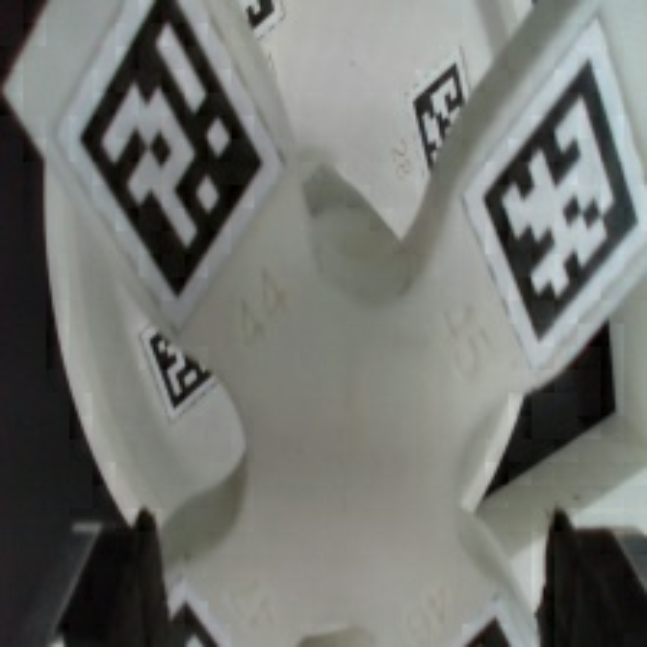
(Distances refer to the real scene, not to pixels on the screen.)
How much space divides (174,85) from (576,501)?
0.672ft

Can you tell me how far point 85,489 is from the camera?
20.9 cm

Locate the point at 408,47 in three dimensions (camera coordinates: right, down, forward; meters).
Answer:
(0.034, -0.065, 0.194)

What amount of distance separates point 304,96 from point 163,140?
0.410 feet

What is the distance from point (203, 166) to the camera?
7.4 cm

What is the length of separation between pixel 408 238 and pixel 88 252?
0.490ft

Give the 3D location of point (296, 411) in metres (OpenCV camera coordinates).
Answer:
(-0.006, 0.010, 0.086)

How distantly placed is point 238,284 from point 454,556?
0.056m

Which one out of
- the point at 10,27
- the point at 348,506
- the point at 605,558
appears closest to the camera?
the point at 605,558

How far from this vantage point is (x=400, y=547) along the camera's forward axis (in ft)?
0.313

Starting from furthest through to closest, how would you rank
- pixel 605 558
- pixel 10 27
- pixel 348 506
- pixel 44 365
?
pixel 44 365 → pixel 10 27 → pixel 348 506 → pixel 605 558

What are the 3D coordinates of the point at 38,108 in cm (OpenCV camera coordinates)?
(-4.4, -1.8, 7.0)

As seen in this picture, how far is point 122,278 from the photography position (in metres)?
0.078

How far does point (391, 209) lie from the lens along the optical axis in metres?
0.205

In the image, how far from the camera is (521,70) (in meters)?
0.077

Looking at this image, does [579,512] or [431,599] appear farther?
[579,512]

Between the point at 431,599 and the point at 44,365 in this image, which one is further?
the point at 44,365

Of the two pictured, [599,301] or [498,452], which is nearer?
[599,301]

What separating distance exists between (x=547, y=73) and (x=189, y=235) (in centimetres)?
6.1

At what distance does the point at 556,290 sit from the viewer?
0.276 ft

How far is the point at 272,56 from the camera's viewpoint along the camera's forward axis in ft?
0.616

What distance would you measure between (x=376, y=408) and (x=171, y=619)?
5.0cm

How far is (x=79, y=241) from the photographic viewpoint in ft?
0.601
